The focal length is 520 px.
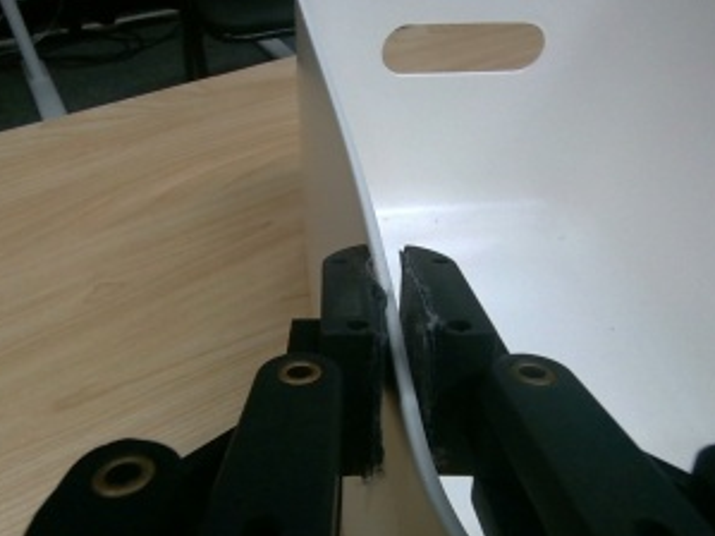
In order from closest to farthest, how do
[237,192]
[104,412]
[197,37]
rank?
[104,412] → [237,192] → [197,37]

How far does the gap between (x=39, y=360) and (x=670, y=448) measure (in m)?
0.29

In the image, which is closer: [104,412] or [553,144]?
[104,412]

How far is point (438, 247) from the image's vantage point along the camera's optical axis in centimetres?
29.7

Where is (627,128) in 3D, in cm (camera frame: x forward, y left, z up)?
(28.4, -14.4, 7.5)

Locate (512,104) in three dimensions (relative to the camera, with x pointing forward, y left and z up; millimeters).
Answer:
(291, -85, 90)

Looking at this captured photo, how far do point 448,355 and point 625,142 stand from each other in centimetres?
25.9

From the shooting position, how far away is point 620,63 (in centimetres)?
27.5

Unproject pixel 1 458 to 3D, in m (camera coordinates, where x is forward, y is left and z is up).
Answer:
(0.207, 0.148, -0.079)

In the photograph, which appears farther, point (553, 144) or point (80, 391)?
point (553, 144)

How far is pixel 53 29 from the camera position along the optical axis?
1.73 metres

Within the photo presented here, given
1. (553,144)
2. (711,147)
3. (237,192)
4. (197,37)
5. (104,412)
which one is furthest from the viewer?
(197,37)

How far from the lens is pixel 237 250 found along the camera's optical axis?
299 millimetres

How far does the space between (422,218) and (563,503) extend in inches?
10.36

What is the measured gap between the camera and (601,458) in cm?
5.7

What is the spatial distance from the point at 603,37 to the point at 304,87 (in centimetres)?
17.2

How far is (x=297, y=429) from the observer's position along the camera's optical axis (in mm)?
61

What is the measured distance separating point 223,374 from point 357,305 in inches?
6.85

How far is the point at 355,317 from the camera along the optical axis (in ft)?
0.27

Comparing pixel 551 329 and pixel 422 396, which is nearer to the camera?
pixel 422 396

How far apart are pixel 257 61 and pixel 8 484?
1697mm

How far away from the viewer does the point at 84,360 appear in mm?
242

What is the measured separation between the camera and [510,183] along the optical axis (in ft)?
1.03
